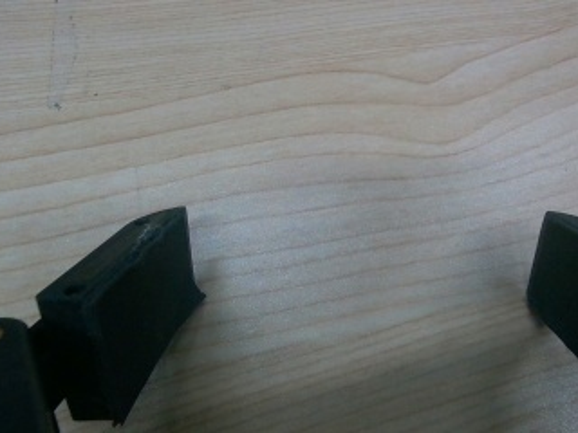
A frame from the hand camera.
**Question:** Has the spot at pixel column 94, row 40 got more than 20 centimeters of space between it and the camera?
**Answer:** no

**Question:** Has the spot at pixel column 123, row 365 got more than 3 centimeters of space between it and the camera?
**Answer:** yes

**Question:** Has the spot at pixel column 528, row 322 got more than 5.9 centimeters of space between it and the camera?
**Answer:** yes

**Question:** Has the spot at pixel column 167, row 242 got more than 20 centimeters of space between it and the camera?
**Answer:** no

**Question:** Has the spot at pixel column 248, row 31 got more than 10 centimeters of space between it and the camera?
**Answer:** yes

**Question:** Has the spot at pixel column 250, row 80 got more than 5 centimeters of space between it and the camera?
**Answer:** yes

